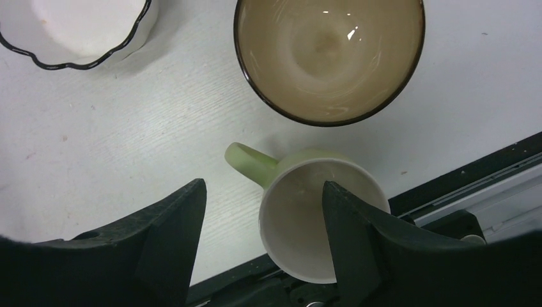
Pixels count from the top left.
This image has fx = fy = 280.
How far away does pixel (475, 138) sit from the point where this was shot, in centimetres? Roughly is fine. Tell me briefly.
Looks like 26 cm.
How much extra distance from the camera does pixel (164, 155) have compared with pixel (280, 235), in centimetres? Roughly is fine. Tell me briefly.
Close to 9 cm.
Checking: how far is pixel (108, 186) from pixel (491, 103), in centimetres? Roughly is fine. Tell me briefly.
~38 cm
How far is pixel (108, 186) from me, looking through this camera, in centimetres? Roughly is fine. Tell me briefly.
The depth is 28 cm.
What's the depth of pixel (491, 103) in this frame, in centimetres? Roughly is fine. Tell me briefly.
Maybe 25 cm.
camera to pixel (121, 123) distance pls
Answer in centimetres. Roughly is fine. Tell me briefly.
Its depth is about 27 cm.
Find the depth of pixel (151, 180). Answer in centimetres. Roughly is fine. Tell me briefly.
I'd estimate 27 cm.
